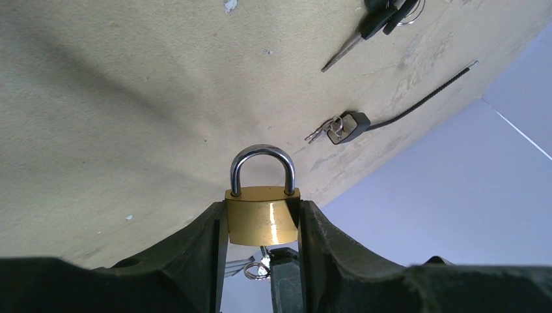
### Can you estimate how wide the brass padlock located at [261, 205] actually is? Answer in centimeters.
I'd estimate 3.7 cm.

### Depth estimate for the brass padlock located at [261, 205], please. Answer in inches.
5.3 in or so.

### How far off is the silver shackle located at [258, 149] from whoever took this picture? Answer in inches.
Looks like 4.9 in.

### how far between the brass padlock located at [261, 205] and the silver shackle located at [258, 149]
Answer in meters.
approx 0.028 m

